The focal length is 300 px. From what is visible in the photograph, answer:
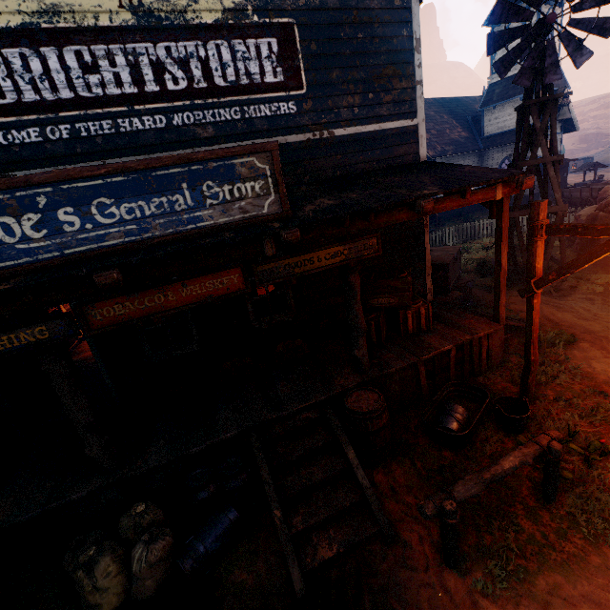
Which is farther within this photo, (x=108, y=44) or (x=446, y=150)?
(x=446, y=150)

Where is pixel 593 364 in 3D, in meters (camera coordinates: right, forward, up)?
(5.59, 5.91, -1.16)

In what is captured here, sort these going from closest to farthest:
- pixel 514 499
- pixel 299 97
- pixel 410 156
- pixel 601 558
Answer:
1. pixel 601 558
2. pixel 514 499
3. pixel 299 97
4. pixel 410 156

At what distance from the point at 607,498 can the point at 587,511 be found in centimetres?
30

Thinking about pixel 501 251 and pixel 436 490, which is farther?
pixel 501 251

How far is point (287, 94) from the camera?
537 centimetres

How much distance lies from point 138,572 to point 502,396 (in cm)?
564

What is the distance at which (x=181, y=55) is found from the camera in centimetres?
471

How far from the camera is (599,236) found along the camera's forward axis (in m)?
3.75

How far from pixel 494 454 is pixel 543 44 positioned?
32.9ft

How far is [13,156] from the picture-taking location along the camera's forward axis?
14.2ft

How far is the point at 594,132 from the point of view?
225 ft

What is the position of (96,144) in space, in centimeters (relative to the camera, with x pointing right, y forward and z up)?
(-316, 463, 244)

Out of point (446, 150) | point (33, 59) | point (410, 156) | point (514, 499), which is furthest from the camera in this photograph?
point (446, 150)

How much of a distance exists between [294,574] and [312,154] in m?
6.28

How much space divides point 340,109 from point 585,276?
9.52 meters

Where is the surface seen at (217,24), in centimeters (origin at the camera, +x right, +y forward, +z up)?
(-136, 477, 439)

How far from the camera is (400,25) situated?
5754mm

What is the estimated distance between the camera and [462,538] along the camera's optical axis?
140 inches

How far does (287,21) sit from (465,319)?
6.38m

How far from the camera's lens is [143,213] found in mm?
3354

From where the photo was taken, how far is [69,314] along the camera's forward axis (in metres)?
3.36

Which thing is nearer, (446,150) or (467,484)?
(467,484)
